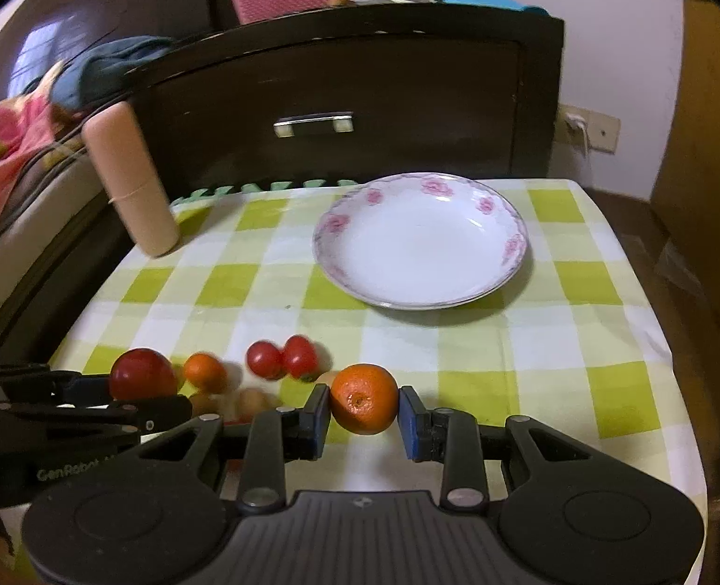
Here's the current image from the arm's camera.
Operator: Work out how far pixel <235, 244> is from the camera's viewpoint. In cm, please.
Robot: About 36.4 cm.
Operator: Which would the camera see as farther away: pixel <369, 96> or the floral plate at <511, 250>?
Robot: Pixel <369, 96>.
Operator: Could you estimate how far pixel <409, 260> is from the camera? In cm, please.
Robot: About 30.3 cm.
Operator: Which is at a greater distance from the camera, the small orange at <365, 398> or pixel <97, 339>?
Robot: Pixel <97, 339>.
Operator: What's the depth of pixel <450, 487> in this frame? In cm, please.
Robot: About 5.9 cm.
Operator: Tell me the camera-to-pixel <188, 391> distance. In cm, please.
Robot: About 24.3 cm.
